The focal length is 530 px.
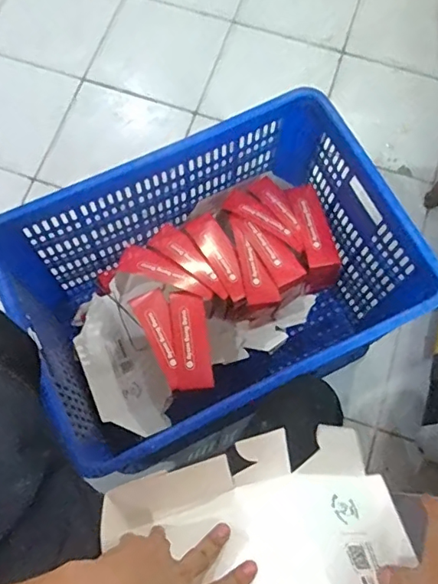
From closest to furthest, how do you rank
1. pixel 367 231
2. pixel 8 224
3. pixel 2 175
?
pixel 8 224, pixel 367 231, pixel 2 175

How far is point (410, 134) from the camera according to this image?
1375 mm

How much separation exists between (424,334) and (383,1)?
3.106 feet

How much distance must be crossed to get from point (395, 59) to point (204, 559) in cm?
136.0

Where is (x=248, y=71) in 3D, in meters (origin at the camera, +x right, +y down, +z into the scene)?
(0.073, -0.556, 1.353)

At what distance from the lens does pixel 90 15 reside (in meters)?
1.388

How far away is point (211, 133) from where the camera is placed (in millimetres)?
871

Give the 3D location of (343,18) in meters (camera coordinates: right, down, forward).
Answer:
(0.332, -0.733, 1.451)

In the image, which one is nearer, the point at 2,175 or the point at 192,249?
the point at 192,249

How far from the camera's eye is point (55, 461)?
1.680 feet

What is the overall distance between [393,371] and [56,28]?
1188 millimetres

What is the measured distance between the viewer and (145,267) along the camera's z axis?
0.911 metres

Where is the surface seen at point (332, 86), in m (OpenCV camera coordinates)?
(0.289, -0.525, 1.376)

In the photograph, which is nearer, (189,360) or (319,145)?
(189,360)

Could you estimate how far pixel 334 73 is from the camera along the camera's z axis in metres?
1.388

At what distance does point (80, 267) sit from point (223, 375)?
35.5 centimetres

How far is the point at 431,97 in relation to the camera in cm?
137.6

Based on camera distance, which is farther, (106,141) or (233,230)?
(106,141)

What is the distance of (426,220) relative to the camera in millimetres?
1265

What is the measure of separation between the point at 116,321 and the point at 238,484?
545mm

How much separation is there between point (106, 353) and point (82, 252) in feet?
0.643

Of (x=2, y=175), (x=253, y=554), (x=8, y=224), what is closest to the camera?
(x=253, y=554)

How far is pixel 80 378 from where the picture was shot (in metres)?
0.956
